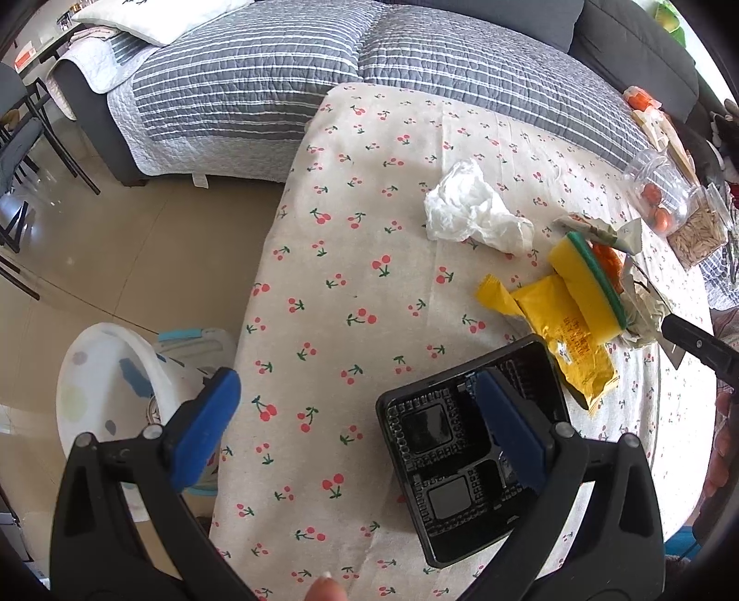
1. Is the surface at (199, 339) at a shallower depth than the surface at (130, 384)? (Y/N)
N
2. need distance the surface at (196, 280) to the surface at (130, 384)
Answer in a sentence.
A straight line from the surface at (196, 280) to the surface at (130, 384) would be 31.0 centimeters long.
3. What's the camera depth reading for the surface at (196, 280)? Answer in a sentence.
The distance between the camera and the surface at (196, 280) comes out to 53.8 centimeters.
